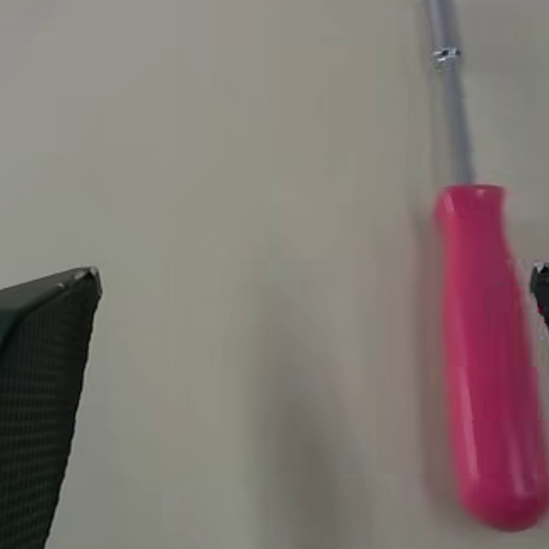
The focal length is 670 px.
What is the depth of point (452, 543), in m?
0.14
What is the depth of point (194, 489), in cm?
15.1
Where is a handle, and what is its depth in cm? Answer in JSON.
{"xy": [491, 379], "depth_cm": 14.9}
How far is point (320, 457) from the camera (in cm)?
15.5
